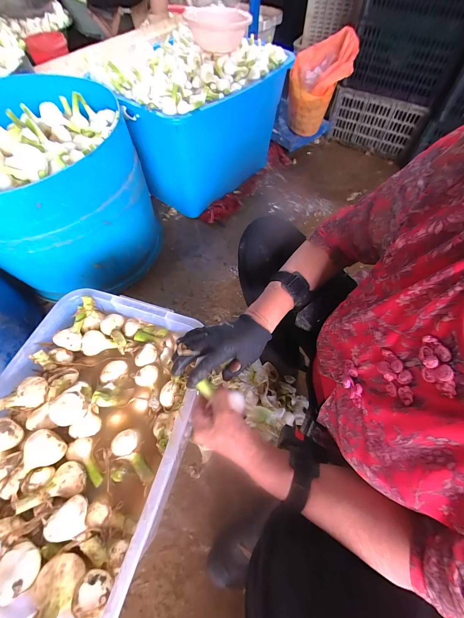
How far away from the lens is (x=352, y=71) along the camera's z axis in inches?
43.47

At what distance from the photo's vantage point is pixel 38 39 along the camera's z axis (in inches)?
68.17

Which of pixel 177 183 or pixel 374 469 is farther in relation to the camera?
pixel 177 183

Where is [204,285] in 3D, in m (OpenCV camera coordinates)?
(-0.105, -0.088, 0.951)

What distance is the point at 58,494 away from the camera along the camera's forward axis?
412 mm

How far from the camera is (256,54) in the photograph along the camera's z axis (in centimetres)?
92.0

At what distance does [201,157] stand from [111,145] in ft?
1.416

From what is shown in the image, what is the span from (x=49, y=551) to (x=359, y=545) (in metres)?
0.442

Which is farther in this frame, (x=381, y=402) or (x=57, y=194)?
(x=57, y=194)

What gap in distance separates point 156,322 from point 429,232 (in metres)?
0.513

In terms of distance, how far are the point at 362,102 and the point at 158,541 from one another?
6.142ft

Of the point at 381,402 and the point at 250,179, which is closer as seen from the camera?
the point at 381,402

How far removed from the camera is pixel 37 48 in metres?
1.770

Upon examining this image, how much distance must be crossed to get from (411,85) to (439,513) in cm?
156.4

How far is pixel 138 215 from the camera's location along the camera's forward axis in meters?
0.837

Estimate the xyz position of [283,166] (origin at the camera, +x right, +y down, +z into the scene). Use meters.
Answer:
(0.277, -0.769, 1.359)

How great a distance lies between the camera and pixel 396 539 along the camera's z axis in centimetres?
25.0

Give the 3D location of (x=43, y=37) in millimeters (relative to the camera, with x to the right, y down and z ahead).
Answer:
(-1299, -1874, 1737)

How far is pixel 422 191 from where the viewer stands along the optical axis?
0.781 feet

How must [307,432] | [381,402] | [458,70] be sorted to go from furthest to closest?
1. [458,70]
2. [307,432]
3. [381,402]

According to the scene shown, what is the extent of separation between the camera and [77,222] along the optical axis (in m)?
0.660

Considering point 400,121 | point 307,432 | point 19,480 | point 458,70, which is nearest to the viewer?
point 19,480

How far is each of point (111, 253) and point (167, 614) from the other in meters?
0.902
